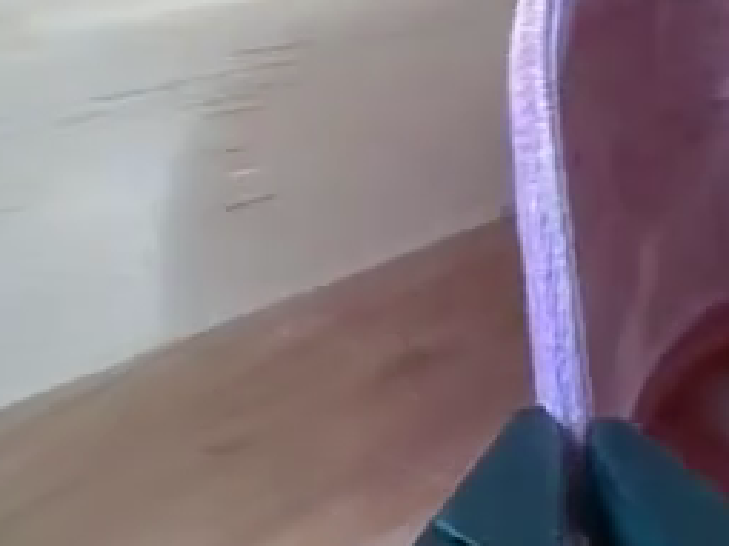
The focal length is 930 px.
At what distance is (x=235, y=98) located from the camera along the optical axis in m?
0.14

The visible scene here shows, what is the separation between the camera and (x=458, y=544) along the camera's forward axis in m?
0.07

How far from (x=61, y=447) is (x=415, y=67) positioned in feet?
0.26

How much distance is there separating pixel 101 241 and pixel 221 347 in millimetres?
23

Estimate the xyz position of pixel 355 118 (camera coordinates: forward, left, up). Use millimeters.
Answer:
(151, 1, 25)

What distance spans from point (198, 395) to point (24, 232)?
0.107ft

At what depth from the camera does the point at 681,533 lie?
0.07 metres

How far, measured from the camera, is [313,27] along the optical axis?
146mm

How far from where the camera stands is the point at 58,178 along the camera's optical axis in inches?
5.03

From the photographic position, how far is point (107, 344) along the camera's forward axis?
0.13 meters

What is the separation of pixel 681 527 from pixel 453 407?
0.09 m

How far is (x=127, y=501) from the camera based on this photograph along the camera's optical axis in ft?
0.44

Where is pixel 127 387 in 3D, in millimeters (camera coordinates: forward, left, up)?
(133, 32, -16)

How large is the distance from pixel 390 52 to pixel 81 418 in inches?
2.89

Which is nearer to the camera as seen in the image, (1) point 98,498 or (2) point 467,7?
(1) point 98,498

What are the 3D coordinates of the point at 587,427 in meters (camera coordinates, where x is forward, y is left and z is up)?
(0.099, -0.024, -0.017)

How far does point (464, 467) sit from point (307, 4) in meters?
0.08

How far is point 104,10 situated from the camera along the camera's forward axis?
130 millimetres

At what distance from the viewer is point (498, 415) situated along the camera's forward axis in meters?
0.17
